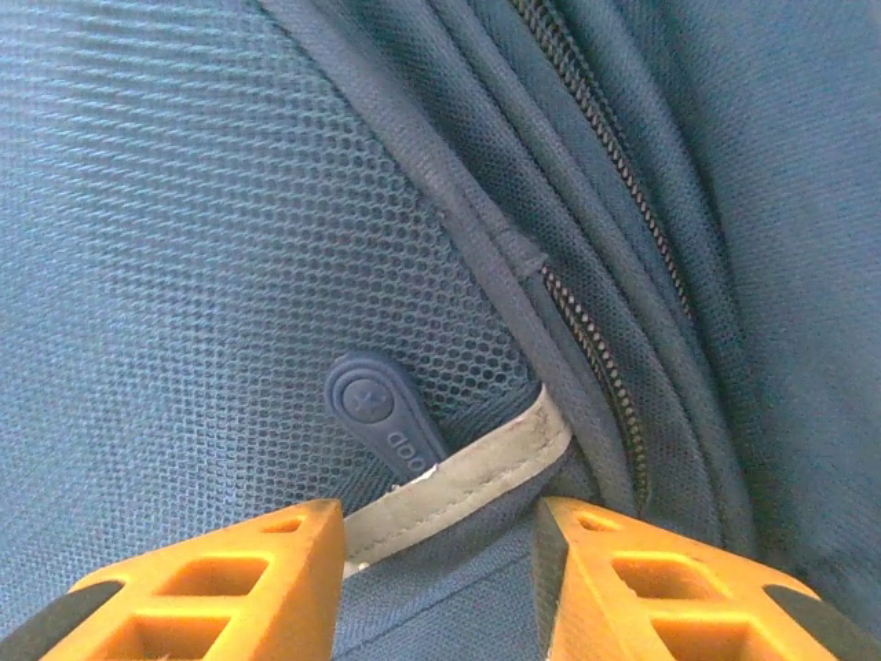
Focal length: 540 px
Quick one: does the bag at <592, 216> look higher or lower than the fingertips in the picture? higher
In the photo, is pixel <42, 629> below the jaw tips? yes
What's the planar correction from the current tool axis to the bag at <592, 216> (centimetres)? 2.4 centimetres right / 4.9 centimetres up
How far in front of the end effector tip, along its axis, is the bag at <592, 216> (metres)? 0.018 metres
